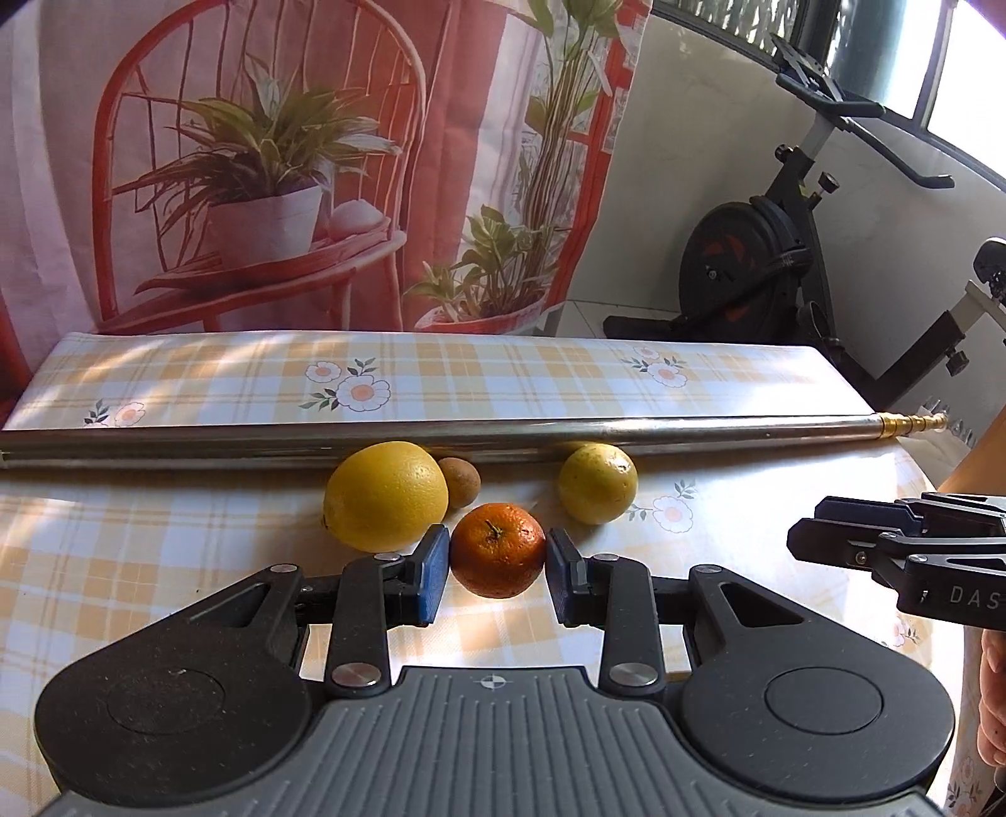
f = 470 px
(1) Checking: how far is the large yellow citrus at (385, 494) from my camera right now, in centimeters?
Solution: about 21.2 centimeters
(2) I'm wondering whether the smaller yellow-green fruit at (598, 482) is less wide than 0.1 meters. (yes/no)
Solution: yes
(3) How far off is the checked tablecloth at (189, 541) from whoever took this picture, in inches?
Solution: about 8.4 inches
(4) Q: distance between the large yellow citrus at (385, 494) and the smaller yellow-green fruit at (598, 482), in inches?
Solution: about 4.6 inches
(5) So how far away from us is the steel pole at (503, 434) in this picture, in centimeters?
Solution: about 28.0 centimeters
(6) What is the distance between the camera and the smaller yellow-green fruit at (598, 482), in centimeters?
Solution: about 25.6 centimeters
